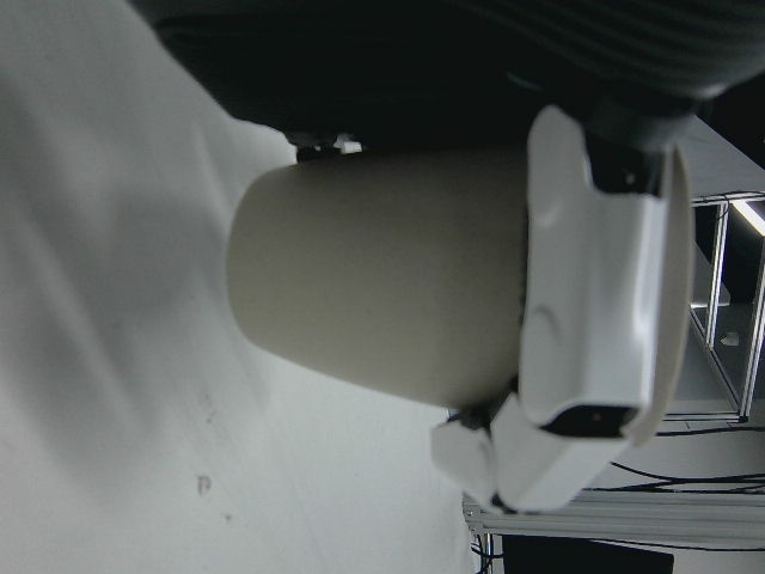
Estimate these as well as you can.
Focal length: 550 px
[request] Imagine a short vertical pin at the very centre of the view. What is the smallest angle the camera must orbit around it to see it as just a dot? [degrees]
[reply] 75 degrees.
